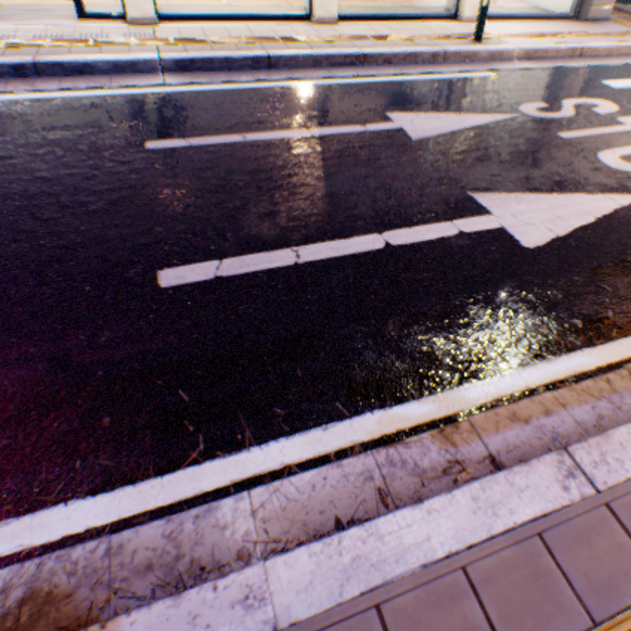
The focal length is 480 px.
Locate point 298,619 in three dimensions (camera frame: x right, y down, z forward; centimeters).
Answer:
(-4, 101, 171)

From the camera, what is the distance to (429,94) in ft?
19.9

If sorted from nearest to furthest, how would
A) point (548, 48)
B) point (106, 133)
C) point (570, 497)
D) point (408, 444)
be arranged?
point (570, 497), point (408, 444), point (106, 133), point (548, 48)

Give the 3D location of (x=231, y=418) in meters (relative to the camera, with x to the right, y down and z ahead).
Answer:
(-0.41, 0.51, 2.53)

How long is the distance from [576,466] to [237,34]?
743 cm

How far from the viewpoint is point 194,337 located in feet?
9.62

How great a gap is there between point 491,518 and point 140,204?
3.41 m

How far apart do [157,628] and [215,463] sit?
72 cm

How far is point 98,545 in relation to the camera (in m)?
2.11

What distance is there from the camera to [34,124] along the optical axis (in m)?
5.05

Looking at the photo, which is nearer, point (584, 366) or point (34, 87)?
point (584, 366)

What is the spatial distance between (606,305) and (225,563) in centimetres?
279

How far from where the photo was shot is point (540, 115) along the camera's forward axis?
5640mm

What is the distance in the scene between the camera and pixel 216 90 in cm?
593

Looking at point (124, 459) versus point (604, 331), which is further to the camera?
point (604, 331)

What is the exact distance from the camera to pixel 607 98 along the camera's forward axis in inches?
243

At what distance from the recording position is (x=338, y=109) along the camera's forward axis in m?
5.58

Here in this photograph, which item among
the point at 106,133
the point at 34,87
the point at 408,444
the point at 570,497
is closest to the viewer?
the point at 570,497

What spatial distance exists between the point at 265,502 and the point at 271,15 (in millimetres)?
8128

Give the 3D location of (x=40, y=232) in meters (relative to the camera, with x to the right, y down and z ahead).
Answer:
(-1.96, -0.62, 3.69)

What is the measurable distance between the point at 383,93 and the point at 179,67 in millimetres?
2679

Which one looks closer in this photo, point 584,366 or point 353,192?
point 584,366

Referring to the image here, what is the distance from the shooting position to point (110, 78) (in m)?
6.06
